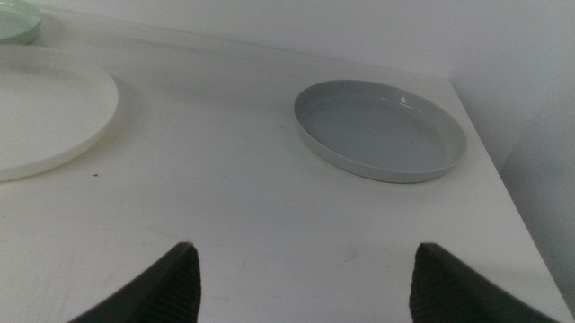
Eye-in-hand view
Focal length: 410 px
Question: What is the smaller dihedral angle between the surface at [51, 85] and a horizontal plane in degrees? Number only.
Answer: 0

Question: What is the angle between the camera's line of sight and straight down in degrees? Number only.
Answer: 55

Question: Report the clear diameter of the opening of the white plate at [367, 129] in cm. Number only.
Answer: 17.7

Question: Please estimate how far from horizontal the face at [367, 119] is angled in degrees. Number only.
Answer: 0

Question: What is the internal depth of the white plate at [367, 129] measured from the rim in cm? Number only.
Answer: 1.5

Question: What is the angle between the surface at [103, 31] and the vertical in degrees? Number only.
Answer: 90

